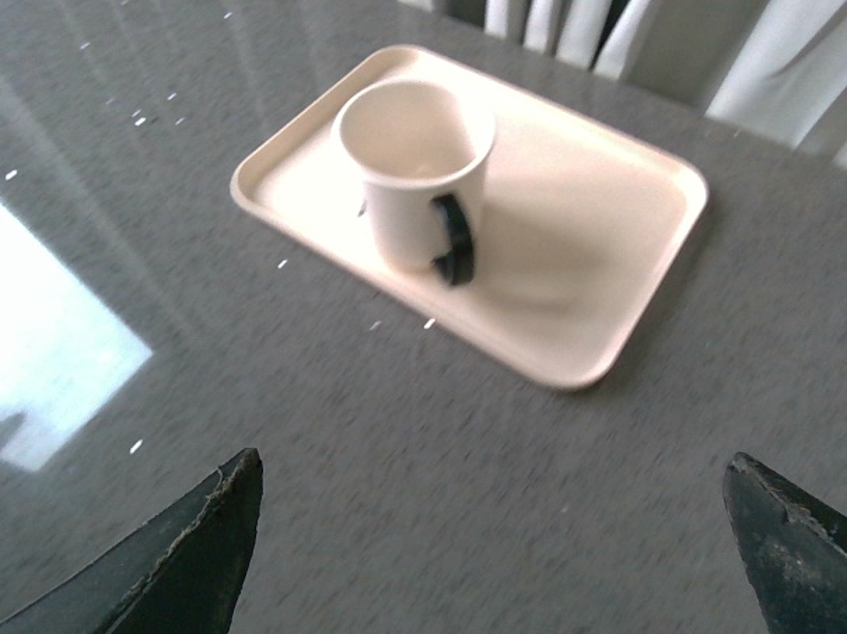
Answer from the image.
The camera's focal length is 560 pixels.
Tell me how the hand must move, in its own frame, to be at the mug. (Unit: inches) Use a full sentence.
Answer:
My fingers reach the mug once I move 1.1 inches to the left, 0.2 inches up and 11.5 inches forward.
